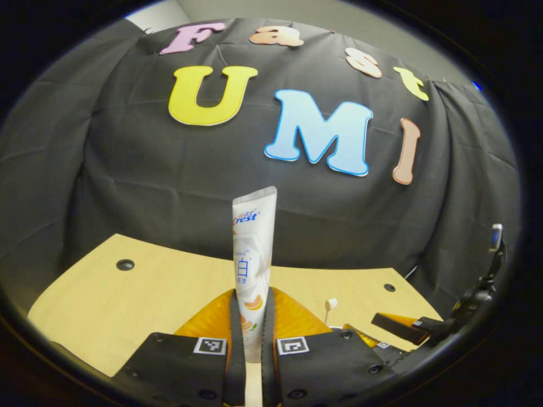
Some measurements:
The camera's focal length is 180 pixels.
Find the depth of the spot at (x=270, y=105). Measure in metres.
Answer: About 0.644 metres.
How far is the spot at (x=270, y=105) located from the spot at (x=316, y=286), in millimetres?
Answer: Around 782 millimetres.
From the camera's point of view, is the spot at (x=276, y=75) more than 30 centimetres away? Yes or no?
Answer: Yes
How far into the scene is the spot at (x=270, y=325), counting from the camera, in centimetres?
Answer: It's 7.8 centimetres away.
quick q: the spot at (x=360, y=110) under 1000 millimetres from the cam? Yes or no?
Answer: Yes
